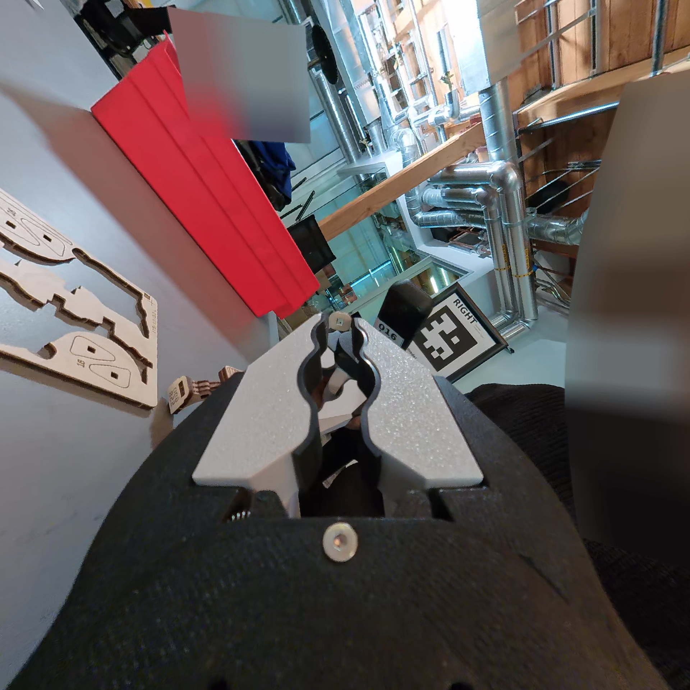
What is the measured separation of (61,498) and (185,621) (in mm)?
84

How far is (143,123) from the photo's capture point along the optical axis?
0.290 meters

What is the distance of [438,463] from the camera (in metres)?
0.068

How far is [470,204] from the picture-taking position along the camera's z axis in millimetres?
2990

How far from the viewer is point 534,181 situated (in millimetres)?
3046

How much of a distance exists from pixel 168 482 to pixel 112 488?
0.069 m

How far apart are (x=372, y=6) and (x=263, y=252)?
4989 mm

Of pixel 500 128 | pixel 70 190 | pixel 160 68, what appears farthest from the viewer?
pixel 500 128

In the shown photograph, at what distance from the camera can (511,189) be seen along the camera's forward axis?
2298 mm

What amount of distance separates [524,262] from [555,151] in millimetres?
1214

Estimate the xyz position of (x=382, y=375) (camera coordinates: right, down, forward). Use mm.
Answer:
(12, 10, 95)

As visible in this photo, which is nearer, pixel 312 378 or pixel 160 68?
pixel 312 378

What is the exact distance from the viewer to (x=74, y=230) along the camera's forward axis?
0.549ft

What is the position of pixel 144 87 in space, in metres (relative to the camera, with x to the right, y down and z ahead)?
(-0.192, -0.247, 0.277)

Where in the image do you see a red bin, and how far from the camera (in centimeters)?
[209,209], 33.8 centimeters

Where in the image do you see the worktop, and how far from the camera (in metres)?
(56,485), 0.092 metres

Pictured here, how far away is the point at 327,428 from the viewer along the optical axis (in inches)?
9.33

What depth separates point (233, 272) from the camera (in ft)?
1.248

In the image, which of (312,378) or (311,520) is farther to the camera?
(312,378)
